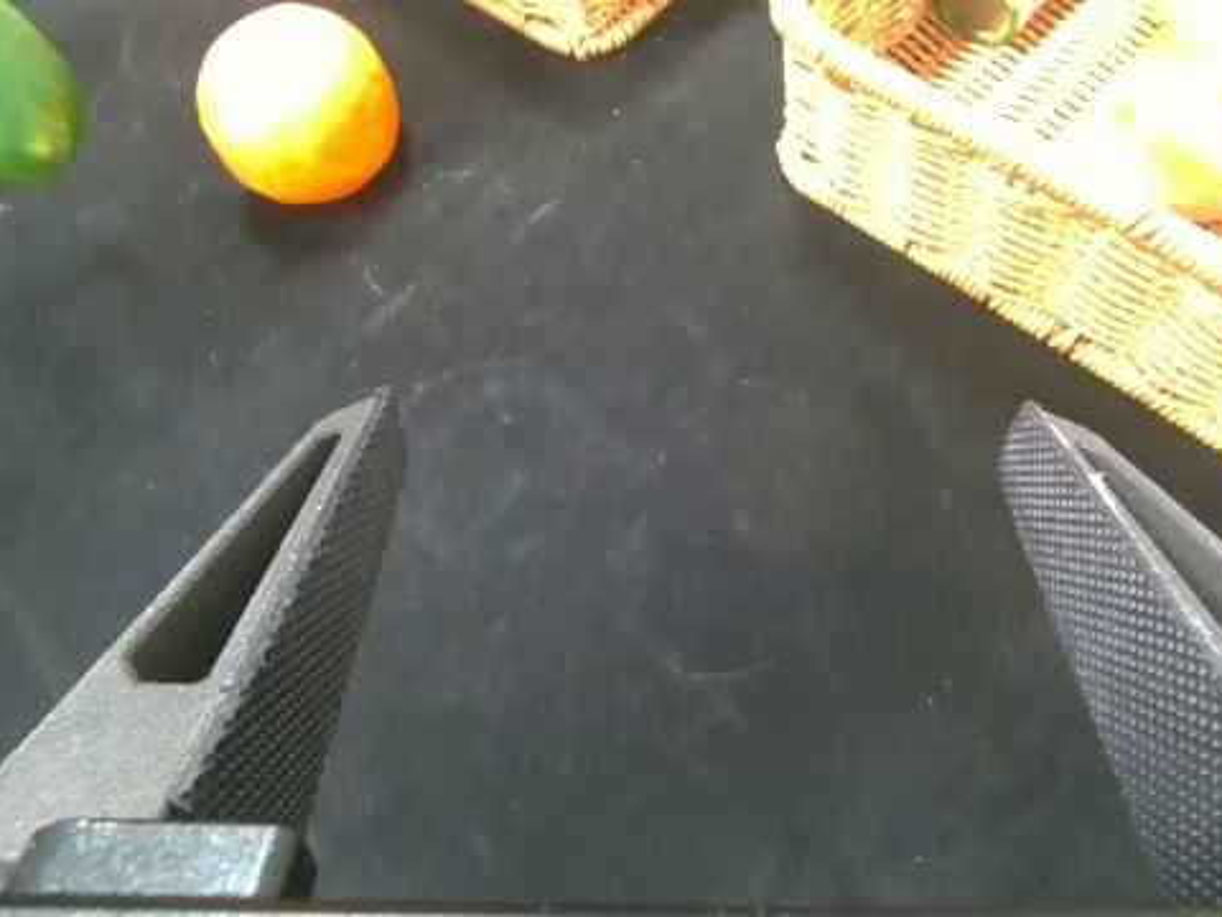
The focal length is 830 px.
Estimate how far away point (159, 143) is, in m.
0.374
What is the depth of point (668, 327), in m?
0.289
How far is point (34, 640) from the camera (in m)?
0.292
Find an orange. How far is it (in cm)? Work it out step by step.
Location: (296, 103)
Endpoints: (211, 149), (384, 62)
Apparent size = √((384 − 211)² + (149 − 62)²) = 194 px
Physical size ≈ 7.3 cm
Depth = focal length × physical size / apparent size = 830 × 7.3 / 194 = 31.2 cm
